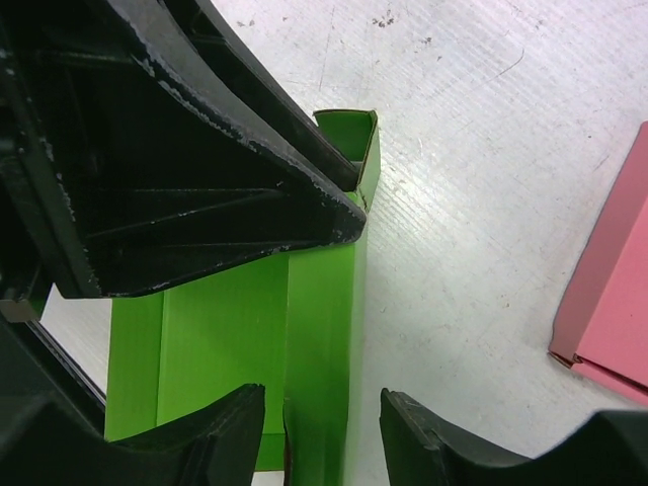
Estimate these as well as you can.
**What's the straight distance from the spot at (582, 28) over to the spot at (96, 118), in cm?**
About 21.9 cm.

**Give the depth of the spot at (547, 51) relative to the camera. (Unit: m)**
About 0.192 m.

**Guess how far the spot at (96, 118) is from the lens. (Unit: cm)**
About 7.3 cm.

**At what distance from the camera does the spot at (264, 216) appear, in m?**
About 0.104 m.

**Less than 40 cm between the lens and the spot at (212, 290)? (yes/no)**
Yes.

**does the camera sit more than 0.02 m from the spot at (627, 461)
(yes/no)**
Yes.

